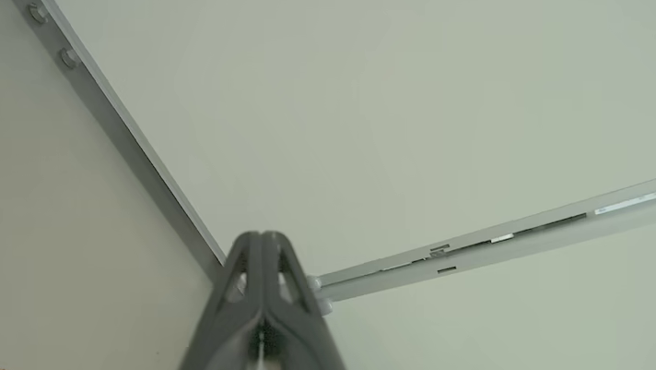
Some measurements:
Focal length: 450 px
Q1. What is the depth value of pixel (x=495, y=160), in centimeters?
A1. About 79.9 centimeters.

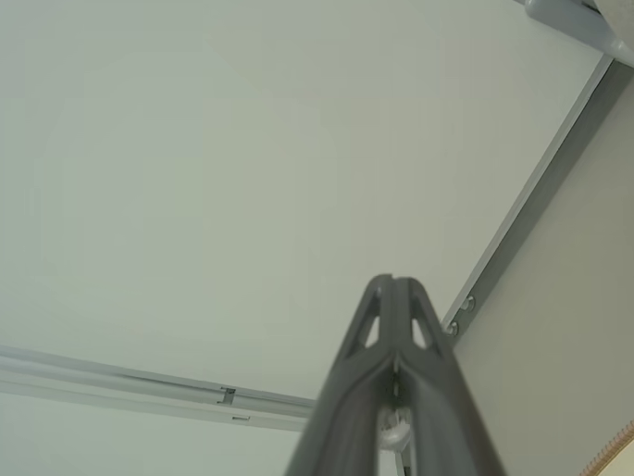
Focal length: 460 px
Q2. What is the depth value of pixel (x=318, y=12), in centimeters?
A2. About 66.3 centimeters.

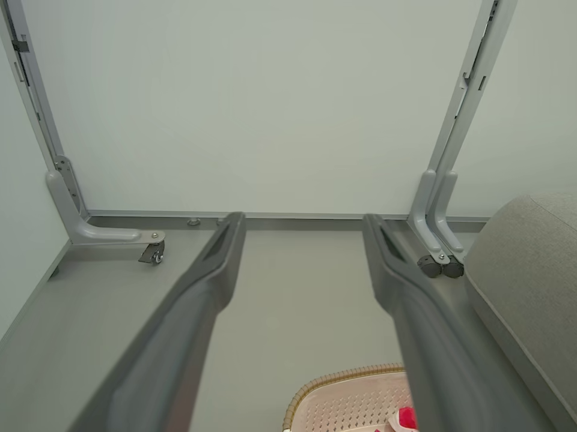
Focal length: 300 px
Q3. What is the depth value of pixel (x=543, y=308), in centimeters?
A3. About 47.1 centimeters.

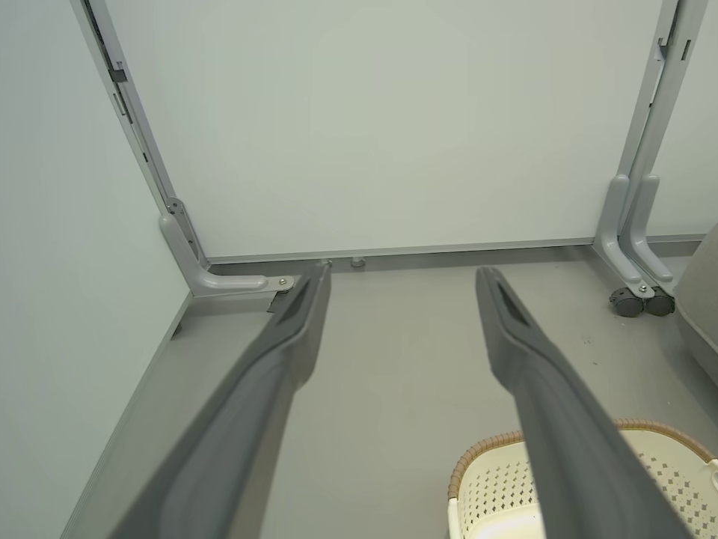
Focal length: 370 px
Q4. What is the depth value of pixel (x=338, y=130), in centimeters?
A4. About 71.2 centimeters.

